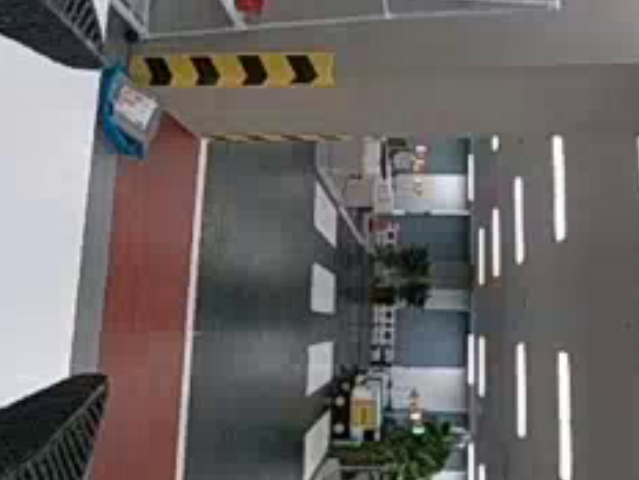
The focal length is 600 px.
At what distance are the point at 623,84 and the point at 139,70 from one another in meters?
1.853

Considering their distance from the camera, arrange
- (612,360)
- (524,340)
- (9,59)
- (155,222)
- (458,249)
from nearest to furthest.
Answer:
(9,59) → (155,222) → (612,360) → (524,340) → (458,249)

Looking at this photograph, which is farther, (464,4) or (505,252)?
(505,252)

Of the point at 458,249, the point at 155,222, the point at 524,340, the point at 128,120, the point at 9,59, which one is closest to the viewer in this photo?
the point at 9,59

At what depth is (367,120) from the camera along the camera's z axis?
2.670 meters

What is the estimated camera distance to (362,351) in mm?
13482

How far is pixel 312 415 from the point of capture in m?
7.175

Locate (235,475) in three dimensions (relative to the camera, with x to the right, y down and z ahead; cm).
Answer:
(-55.1, 155.7, 403.4)

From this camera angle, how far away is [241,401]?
4096 millimetres

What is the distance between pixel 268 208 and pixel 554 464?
14.173 feet

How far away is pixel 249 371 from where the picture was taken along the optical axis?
4296 millimetres

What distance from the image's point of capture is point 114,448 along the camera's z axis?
234.0 cm

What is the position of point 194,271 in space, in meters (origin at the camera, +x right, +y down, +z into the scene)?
(-0.654, 0.164, 3.181)

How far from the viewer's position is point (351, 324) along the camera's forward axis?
10988mm

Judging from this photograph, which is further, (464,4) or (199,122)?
(199,122)

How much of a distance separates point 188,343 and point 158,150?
102.6cm

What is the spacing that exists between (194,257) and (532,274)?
18.821ft

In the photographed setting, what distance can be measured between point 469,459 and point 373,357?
10.973 ft

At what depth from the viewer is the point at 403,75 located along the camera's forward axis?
7.227ft

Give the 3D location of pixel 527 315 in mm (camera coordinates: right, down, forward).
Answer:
(2865, 1039, 8140)

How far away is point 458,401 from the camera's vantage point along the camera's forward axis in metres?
15.417

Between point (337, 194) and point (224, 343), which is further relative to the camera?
point (337, 194)

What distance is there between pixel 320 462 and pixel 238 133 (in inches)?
234.00
